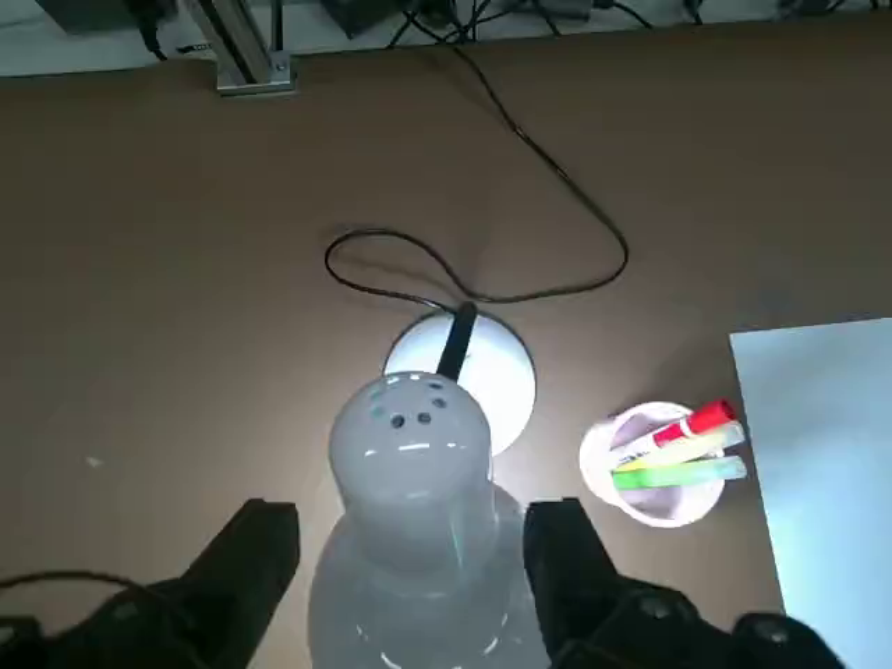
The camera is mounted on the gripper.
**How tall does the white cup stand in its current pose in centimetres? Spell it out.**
ten centimetres

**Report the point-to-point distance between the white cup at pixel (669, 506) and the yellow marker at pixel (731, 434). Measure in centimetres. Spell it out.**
nine centimetres

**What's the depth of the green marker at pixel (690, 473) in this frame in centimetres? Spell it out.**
thirty-nine centimetres

